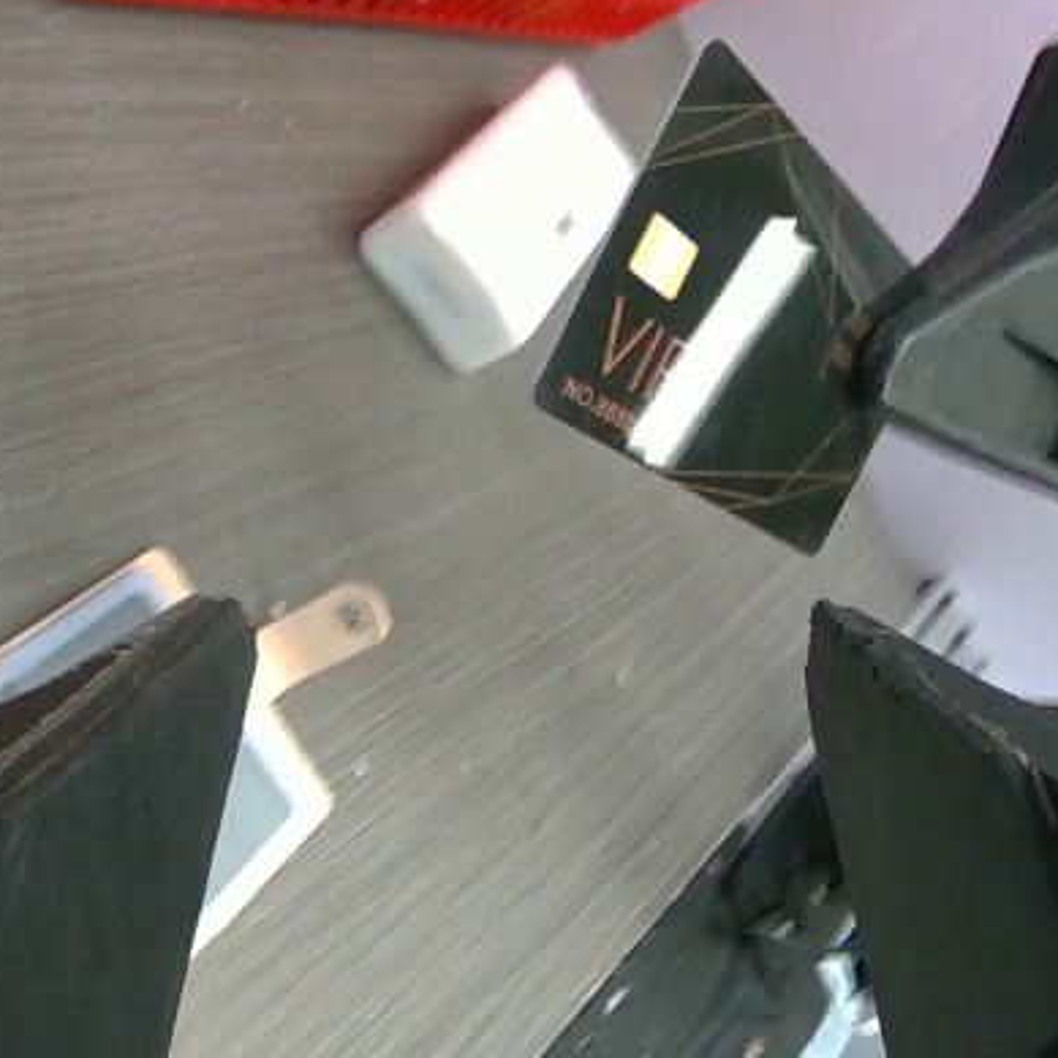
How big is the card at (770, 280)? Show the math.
Real size ≈ 5.5 cm
Edge pixels: (669, 480), (828, 167)
Apparent size = √((828 - 669)² + (480 - 167)²) = 351 px
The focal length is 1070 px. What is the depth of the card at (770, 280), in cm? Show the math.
Distance = focal length · real size / apparent size = 1070 · 5.5 / 351 = 16.8 cm
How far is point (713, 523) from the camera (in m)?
0.594
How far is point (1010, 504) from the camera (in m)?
0.766
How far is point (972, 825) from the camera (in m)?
0.093
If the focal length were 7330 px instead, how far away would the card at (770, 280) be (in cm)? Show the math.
Distance = focal length · real size / apparent size = 7330 · 5.5 / 351 = 114.9 cm
